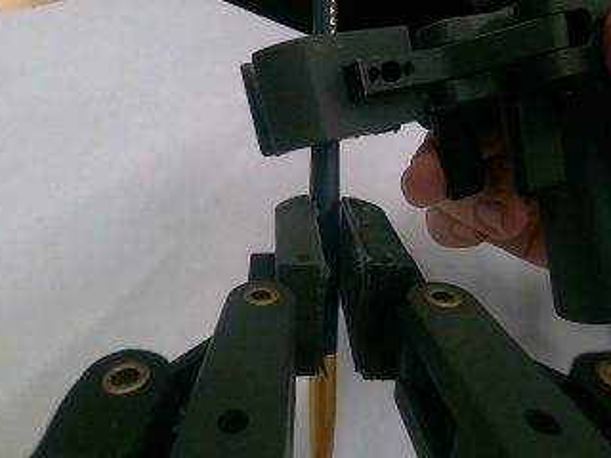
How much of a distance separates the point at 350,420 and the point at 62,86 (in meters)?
0.277

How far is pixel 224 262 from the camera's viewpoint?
0.205 metres

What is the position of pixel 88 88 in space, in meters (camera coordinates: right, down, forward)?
(-0.153, -0.099, 0.282)

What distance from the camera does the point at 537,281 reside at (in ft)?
0.851

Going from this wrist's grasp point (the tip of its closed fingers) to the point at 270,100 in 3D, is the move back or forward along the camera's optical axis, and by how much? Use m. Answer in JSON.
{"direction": "back", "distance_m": 0.020}

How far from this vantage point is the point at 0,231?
0.595 ft

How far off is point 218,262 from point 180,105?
15.0 cm

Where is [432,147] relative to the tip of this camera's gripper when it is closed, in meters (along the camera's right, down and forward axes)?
(0.039, -0.030, 0.032)

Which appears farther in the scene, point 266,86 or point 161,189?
point 161,189

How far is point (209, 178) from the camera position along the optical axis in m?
0.247

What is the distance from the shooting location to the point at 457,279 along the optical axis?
0.243 meters

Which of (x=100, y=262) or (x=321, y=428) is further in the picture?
(x=100, y=262)

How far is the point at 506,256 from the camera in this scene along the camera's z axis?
0.885 feet

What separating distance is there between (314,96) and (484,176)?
0.272ft

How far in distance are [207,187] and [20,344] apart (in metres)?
0.124

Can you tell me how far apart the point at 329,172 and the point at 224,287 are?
0.375 ft

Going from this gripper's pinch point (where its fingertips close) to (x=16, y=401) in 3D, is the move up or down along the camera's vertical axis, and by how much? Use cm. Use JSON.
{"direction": "down", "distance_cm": 5.7}

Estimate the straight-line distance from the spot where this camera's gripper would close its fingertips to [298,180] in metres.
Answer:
0.162

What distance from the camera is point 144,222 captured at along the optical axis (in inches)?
8.22

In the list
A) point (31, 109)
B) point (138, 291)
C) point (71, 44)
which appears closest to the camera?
point (138, 291)

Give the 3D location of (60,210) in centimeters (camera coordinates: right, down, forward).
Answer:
(-12.2, -0.9, 19.9)

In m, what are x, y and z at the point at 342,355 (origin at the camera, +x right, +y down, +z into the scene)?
(0.016, 0.056, 0.183)

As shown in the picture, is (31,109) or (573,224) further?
(31,109)

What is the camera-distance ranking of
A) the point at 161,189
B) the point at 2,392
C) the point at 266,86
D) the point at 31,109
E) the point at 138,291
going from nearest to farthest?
the point at 266,86
the point at 2,392
the point at 138,291
the point at 161,189
the point at 31,109

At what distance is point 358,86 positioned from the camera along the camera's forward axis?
3.52 inches

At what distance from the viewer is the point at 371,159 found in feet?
1.023

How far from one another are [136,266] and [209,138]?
0.119 metres
